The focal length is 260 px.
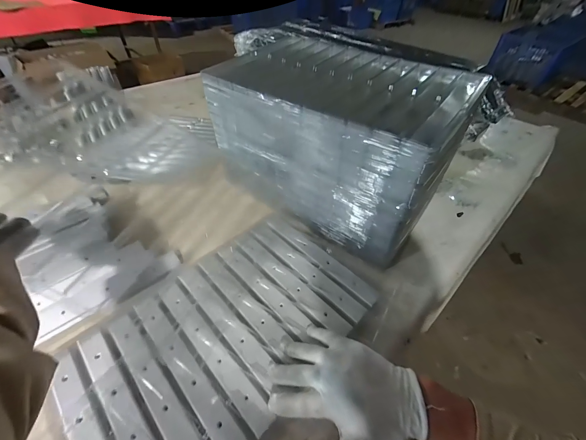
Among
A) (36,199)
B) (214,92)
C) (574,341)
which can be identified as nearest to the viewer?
(36,199)

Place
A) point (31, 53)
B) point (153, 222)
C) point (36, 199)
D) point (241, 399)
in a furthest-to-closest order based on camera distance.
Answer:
point (31, 53), point (153, 222), point (36, 199), point (241, 399)

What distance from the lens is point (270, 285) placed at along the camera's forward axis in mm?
443

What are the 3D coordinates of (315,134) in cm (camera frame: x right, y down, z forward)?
(3.6, -13.4, 41.2)

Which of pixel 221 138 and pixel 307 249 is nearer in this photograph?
pixel 307 249

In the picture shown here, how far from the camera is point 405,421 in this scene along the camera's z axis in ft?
0.922

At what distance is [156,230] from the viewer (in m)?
0.537

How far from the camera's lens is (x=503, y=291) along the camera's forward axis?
111.4cm

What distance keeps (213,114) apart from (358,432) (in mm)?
550

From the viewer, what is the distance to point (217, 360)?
364 mm

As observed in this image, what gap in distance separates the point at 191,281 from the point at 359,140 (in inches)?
13.77

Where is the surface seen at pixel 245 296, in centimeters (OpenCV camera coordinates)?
(-7.8, 12.5, 43.0)

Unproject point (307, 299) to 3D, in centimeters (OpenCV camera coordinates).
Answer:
(2.3, 12.9, 42.7)

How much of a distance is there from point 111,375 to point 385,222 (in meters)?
0.440

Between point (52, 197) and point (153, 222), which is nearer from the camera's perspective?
point (52, 197)

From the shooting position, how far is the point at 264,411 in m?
0.323

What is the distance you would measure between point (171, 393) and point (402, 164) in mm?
421

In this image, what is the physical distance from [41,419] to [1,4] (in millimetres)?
2251

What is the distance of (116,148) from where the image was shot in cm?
48.8

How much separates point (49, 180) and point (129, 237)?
0.484ft

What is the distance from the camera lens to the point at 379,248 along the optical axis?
45.2 cm

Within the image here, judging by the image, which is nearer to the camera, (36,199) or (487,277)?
(36,199)

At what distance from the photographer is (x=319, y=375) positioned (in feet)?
1.029
